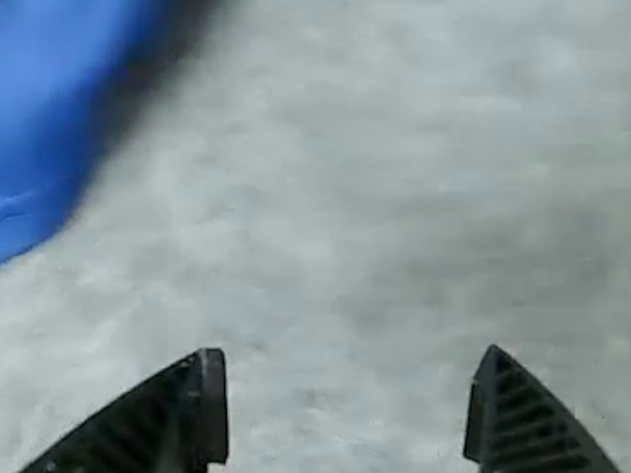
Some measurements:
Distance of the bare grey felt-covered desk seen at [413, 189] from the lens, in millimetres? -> 198 millimetres
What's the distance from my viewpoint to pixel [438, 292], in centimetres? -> 19.9 centimetres
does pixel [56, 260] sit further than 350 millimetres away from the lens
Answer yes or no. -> No
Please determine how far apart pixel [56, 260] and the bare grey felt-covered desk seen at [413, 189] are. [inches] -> 3.7 inches
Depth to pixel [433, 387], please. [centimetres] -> 20.0 centimetres
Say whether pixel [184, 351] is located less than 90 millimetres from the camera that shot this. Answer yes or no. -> No
